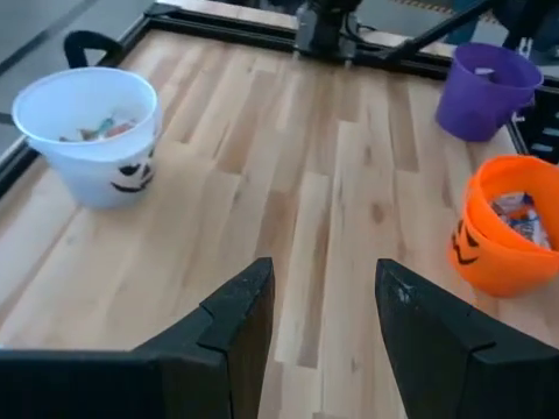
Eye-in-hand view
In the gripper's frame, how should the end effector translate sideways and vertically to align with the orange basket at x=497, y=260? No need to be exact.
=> Right 21 centimeters, down 13 centimeters.
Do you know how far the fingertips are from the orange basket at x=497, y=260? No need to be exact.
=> 36 centimeters.
